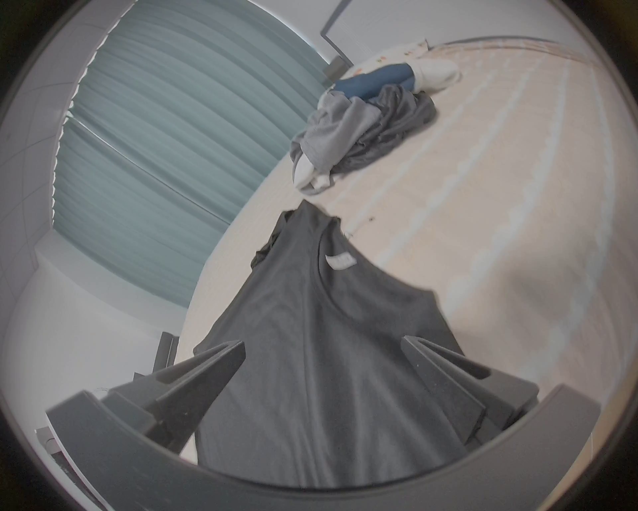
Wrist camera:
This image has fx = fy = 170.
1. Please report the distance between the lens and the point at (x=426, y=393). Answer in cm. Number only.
8.1
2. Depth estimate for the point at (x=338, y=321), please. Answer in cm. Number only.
16.3
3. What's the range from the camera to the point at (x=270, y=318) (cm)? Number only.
24.5
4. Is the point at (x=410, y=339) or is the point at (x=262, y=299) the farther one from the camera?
point at (x=262, y=299)
